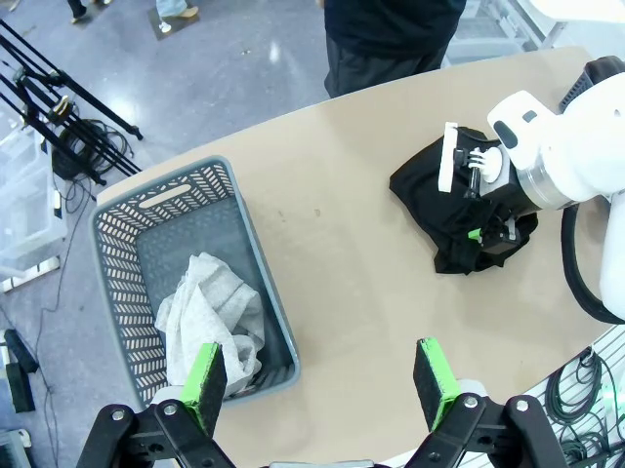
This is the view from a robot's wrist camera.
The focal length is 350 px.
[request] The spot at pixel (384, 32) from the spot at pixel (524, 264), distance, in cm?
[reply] approximately 53.0 cm
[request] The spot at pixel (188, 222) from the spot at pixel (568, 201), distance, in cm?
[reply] approximately 52.8 cm
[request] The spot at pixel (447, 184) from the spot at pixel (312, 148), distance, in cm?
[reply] approximately 27.8 cm
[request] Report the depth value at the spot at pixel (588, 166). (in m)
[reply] approximately 0.225 m
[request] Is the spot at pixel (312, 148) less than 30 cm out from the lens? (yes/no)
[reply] no
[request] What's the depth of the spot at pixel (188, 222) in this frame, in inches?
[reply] approximately 21.8 in
